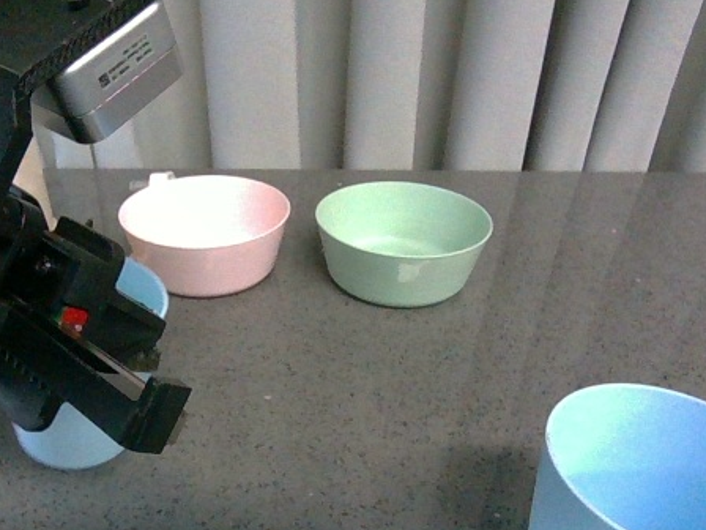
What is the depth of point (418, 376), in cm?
35.7
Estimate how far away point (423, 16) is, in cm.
55.4
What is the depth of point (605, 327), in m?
0.399
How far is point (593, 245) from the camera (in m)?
0.491
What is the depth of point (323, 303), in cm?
42.0
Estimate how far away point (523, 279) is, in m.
0.448
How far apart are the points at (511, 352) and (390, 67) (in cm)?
32.1
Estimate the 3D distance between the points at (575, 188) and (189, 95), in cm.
39.3
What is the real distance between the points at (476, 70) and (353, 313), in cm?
30.7
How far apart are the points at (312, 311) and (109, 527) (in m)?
0.200
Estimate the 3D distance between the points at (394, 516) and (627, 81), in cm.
49.4
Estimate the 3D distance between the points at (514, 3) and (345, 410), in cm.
41.4
